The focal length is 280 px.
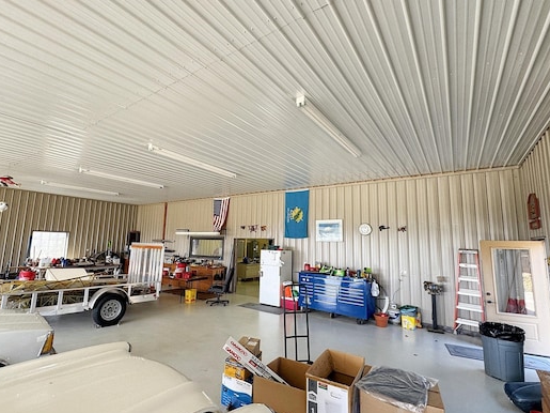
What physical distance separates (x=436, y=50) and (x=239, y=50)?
1.73m

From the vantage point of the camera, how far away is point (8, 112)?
11.7 feet

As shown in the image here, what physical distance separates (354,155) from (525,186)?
3272 millimetres

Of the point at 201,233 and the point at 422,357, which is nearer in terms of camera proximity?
the point at 422,357

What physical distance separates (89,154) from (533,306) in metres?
8.53

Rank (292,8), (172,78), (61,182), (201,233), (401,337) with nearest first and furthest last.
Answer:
1. (292,8)
2. (172,78)
3. (401,337)
4. (61,182)
5. (201,233)

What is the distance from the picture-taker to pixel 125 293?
18.8 ft

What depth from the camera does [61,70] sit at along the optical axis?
8.96ft

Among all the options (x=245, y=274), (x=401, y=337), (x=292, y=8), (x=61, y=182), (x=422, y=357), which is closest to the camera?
(x=292, y=8)

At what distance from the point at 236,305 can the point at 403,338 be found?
4.15 meters

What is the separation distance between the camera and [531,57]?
261 cm

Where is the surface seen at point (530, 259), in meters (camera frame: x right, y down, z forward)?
(4.44, 0.92, 5.09)

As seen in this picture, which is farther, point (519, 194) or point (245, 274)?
point (245, 274)

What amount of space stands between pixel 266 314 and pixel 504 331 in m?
4.45

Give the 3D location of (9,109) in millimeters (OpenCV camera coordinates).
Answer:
(-3500, -1270, 3482)

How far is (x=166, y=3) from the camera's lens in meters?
2.01

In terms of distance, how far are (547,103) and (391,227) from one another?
12.4ft

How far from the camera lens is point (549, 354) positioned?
477cm

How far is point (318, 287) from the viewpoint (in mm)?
6905

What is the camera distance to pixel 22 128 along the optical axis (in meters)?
4.07

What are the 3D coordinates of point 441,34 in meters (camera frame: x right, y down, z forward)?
(1.34, -1.39, 2.32)

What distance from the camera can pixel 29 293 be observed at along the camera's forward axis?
15.4 ft

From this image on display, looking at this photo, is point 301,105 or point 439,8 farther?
point 301,105
